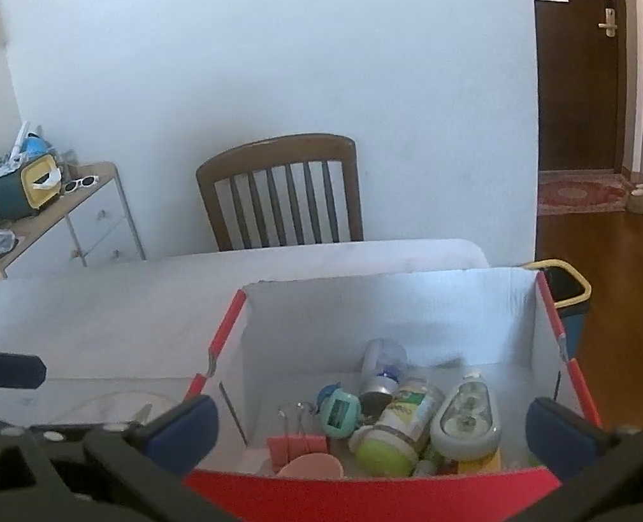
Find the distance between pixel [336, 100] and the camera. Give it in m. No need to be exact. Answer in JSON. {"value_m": 1.23}
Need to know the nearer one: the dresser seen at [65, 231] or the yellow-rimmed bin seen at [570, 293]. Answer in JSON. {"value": "dresser"}
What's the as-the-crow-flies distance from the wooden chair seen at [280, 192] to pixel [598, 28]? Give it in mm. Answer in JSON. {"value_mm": 2263}
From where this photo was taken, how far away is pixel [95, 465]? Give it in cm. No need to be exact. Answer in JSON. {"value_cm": 8}
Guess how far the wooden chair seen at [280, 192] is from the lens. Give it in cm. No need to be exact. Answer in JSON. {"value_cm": 136}
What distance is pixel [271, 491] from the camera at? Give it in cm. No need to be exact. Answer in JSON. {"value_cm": 24}
